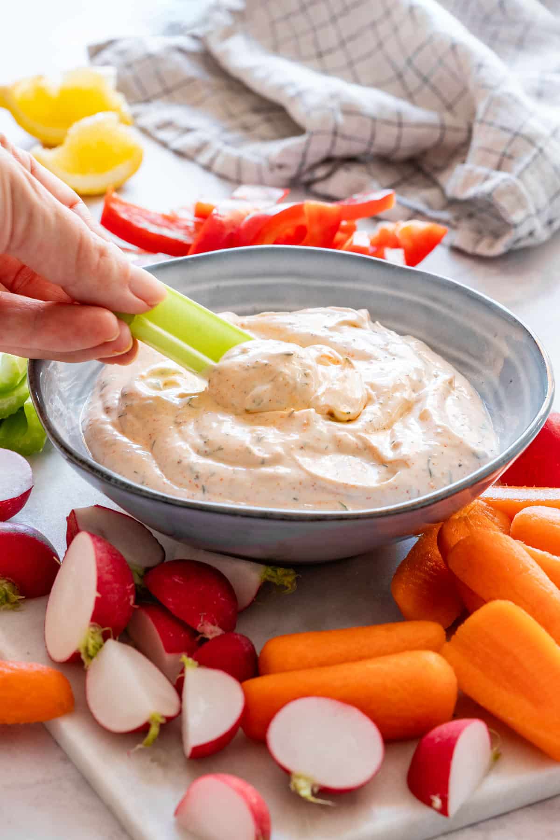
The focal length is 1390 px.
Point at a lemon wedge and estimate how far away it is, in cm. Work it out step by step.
Pixel: (94, 155)
Opposite edges: (44, 165), (140, 143)
Apparent size = sqrt((140 - 44)^2 + (165 - 143)^2) = 98 px
Real size: about 4.4 cm
Depth = focal length * real size / apparent size = 1390 * 4.4 / 98 = 62.4 cm
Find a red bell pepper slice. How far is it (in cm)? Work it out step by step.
Pixel: (148, 227)
Opposite edges: (103, 210), (192, 243)
Apparent size = sqrt((192 - 103)^2 + (243 - 210)^2) = 95 px
Real size: about 3.8 cm
Depth = focal length * real size / apparent size = 1390 * 3.8 / 95 = 55.6 cm
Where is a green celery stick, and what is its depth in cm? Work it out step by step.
Pixel: (186, 332)
Opposite edges: (117, 315), (248, 340)
Apparent size = sqrt((248 - 117)^2 + (340 - 315)^2) = 133 px
Real size: about 3.8 cm
Depth = focal length * real size / apparent size = 1390 * 3.8 / 133 = 39.7 cm
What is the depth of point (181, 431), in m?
0.387
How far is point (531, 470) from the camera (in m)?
0.420
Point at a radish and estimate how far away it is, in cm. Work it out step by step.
Pixel: (88, 600)
Opposite edges: (68, 660), (105, 541)
Apparent size = sqrt((105 - 68)^2 + (660 - 541)^2) = 125 px
Real size: about 3.2 cm
Depth = focal length * real size / apparent size = 1390 * 3.2 / 125 = 35.6 cm
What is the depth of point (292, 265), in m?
0.458
